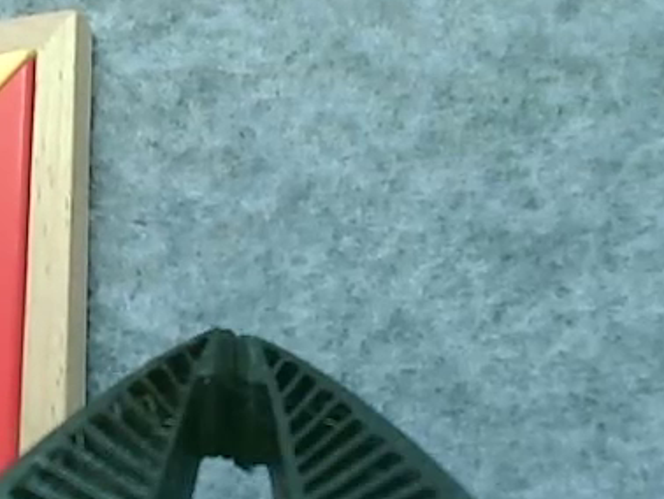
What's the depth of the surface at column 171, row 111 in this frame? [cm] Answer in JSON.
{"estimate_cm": 17.3}
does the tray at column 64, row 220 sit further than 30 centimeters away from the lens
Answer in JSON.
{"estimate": false}
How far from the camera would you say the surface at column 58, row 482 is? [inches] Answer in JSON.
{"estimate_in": 3.6}
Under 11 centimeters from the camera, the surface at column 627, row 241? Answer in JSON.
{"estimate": false}
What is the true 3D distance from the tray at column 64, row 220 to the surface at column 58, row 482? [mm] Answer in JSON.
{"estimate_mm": 79}
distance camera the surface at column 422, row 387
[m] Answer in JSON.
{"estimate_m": 0.152}
